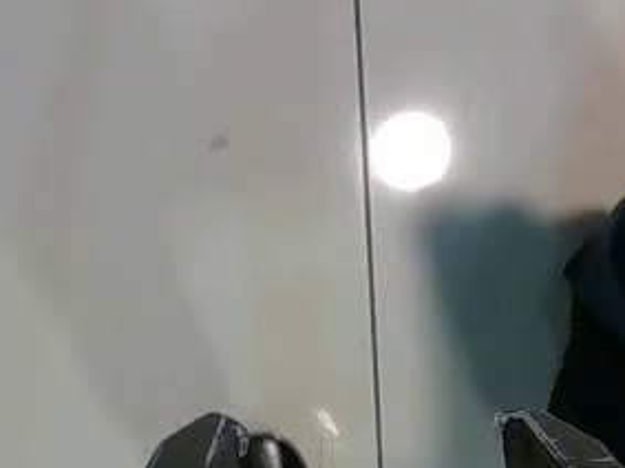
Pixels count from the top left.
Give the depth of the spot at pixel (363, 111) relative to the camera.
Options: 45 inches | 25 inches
25 inches
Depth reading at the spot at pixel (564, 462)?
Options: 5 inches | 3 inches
3 inches
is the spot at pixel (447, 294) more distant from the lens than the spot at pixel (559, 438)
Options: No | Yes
Yes
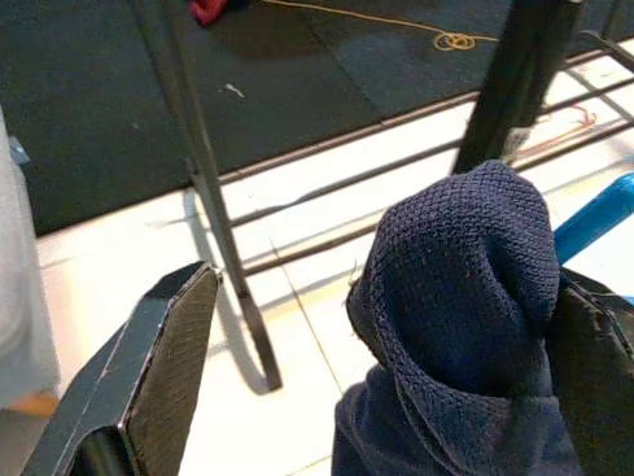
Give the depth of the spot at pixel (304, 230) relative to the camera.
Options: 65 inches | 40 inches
40 inches
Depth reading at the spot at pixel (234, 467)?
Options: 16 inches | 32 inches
32 inches
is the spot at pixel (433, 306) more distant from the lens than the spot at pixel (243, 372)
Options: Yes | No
No
